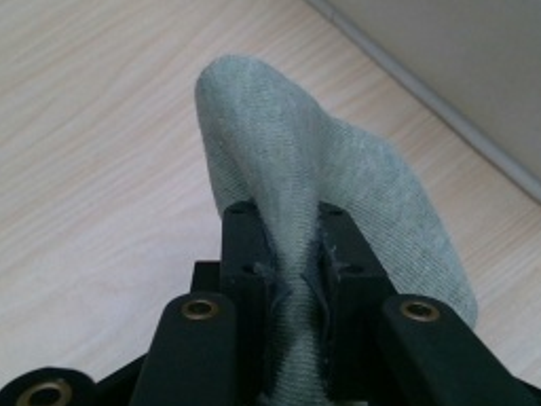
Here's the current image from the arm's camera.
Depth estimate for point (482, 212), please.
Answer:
0.228 meters.
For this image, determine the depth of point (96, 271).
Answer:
0.231 meters.
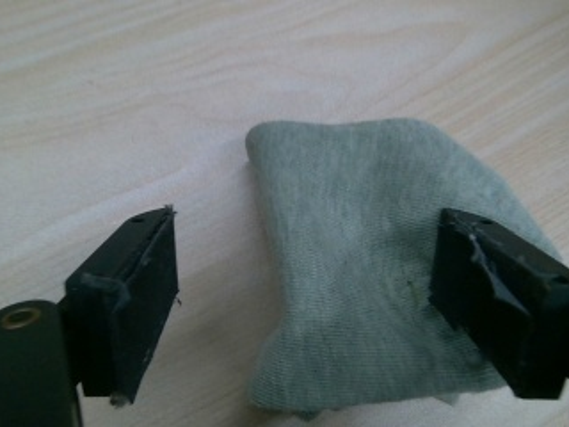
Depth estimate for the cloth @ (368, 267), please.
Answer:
0.108 meters.
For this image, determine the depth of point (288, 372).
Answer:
0.092 meters.
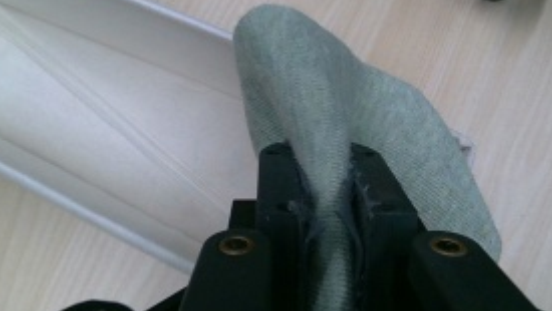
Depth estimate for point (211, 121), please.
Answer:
0.300 meters.
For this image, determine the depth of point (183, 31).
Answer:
0.224 meters.
